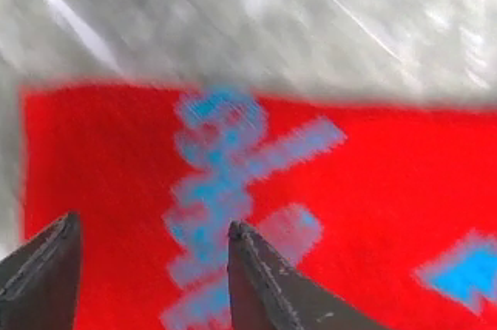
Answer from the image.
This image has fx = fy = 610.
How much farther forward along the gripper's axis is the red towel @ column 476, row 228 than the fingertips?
4.1 cm

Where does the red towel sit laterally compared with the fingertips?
11.4 cm right

